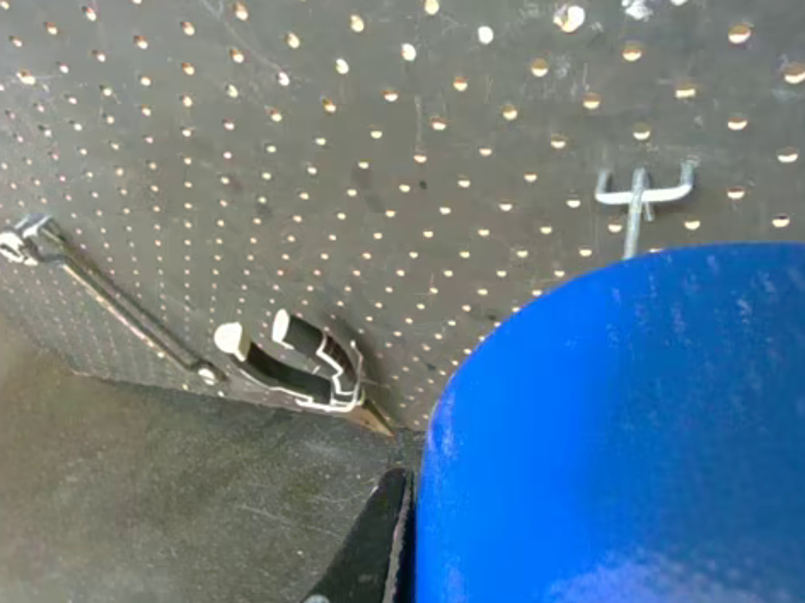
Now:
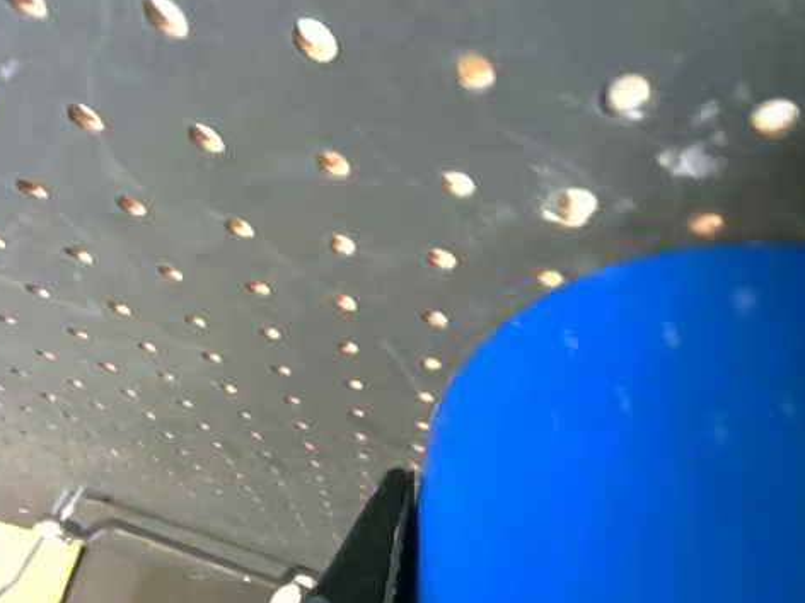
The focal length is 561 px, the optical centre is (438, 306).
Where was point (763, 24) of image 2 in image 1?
out of view
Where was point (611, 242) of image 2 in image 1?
[581, 50]
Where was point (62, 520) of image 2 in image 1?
[23, 236]
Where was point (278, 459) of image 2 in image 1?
[269, 207]
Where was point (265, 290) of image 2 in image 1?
[357, 27]
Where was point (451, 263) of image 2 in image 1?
[488, 39]
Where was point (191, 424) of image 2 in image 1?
[217, 150]
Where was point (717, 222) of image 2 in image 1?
[638, 56]
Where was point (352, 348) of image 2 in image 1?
[390, 97]
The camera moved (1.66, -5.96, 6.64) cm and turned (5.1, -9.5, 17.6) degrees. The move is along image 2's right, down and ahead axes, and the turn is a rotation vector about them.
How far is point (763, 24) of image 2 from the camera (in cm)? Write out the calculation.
Match in image 1: out of view, so can't triangulate
Estimated depth ≈ 5.7 cm
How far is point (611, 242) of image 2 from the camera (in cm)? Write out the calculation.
Match in image 1: (581, 50)
Lens distortion: small
With the camera's turn undone = (581, 50) rotated by (-5.1, 9.5, -17.6) degrees = (597, 53)
Shift in y = 53 - 242 = -189 px
Pixels from centre = 53 - 306 = -253 px
Depth = (focal length × move down - pixels from centre × move ahead) / shift = (561 × (-5.96) - (-253) × 6.64) / (-189) = (-3343.56 - (-1679.92)) / (-189) = -1663.64 / (-189) = 8.8 cm
